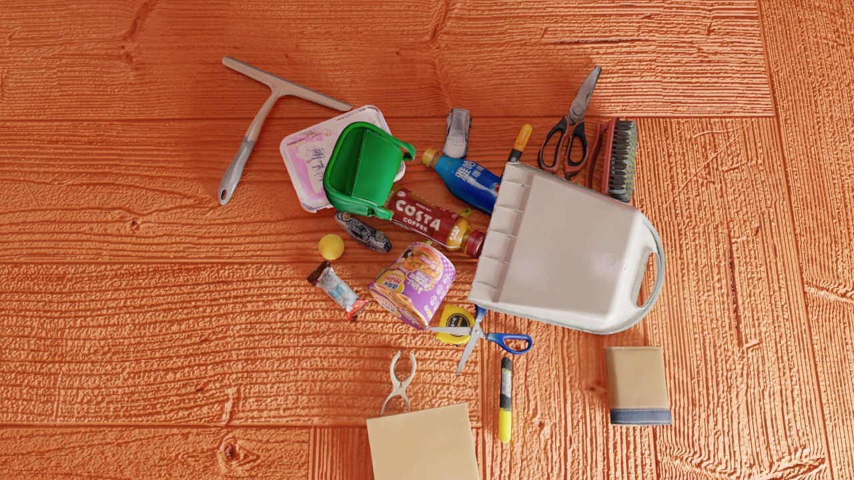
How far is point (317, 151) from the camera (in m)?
0.953
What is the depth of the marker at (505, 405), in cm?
91.1
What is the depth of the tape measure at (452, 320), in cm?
93.0
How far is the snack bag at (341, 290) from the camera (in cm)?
94.8
